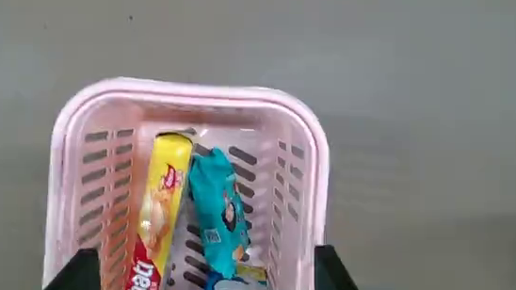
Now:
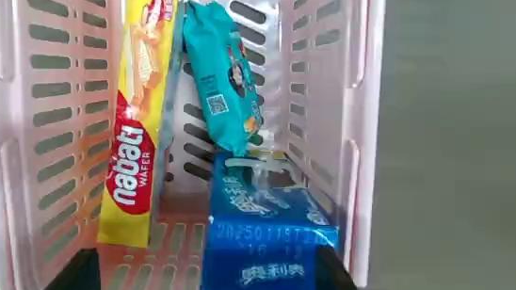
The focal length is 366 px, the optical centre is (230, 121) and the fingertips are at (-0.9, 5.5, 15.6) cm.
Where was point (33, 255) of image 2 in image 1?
out of view
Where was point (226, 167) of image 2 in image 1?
out of view
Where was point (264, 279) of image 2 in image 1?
out of view
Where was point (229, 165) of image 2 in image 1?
out of view
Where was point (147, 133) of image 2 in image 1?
[156, 268]
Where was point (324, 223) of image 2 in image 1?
out of view
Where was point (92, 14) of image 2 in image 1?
[122, 161]
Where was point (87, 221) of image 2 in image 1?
out of view
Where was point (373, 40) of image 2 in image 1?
[316, 233]
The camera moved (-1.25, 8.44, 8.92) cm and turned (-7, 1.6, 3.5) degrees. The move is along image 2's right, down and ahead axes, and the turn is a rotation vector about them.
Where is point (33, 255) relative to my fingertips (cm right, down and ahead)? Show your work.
Match in image 1: out of view, so can't triangulate
Depth ~ 20.6 cm
Right of the camera ~ -11.2 cm
Down from the camera ~ 7.7 cm
Offset = (right, down, depth) - fingertips = (-11.2, 7.7, 20.6) - (-0.9, 5.5, 15.6) = (-10.3, 2.2, 5.0) cm
Between the fingers? no
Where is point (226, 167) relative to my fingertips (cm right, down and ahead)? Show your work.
Match in image 1: out of view, so can't triangulate
Depth ~ 26.0 cm
Right of the camera = (x - centre x) * depth / focal length = (226 - 230) * 26.0 / 366 = -0.3 cm
Down from the camera = (y - centre y) * depth / focal length = (167 - 121) * 26.0 / 366 = 3.3 cm
Offset = (right, down, depth) - fingertips = (-0.3, 3.3, 26.0) - (-0.9, 5.5, 15.6) = (0.6, -2.2, 10.4) cm
Between the fingers? no
